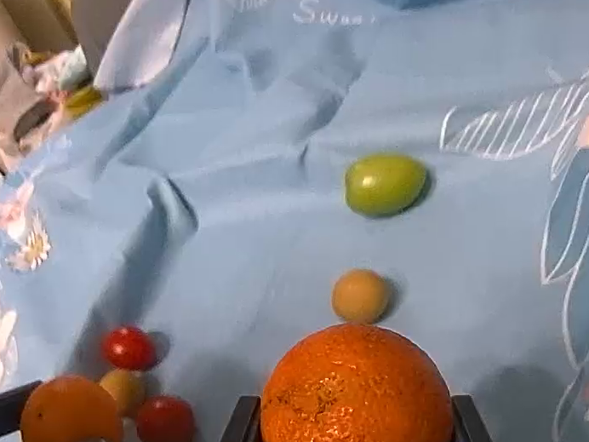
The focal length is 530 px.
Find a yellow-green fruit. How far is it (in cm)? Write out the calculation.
Position in the image: (360, 295)
Opposite edges: (332, 291), (389, 301)
Apparent size = sqrt((389 - 332)^2 + (301 - 291)^2) = 58 px
Real size ≈ 2.6 cm
Distance = focal length * real size / apparent size = 530 * 2.6 / 58 = 23.8 cm
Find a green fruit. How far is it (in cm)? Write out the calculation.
Position in the image: (380, 184)
Opposite edges: (345, 185), (425, 185)
Apparent size = 425 - 345 = 80 px
Real size ≈ 4.3 cm
Distance = focal length * real size / apparent size = 530 * 4.3 / 80 = 28.5 cm
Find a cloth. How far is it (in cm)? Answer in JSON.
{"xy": [521, 60], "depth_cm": 34.8}
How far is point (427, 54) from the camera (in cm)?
39.5
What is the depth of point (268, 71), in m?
0.452
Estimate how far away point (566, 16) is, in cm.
37.9
